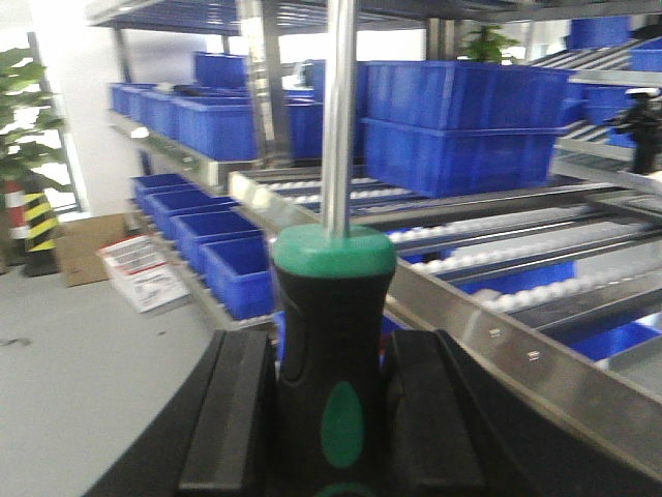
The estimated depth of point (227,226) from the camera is 2.34 metres.
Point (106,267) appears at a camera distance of 2.95 metres.
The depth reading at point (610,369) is 0.53 metres.
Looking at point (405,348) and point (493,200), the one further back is point (493,200).
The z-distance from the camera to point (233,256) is 1.98 metres.
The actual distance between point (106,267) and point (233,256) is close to 1.34 metres.
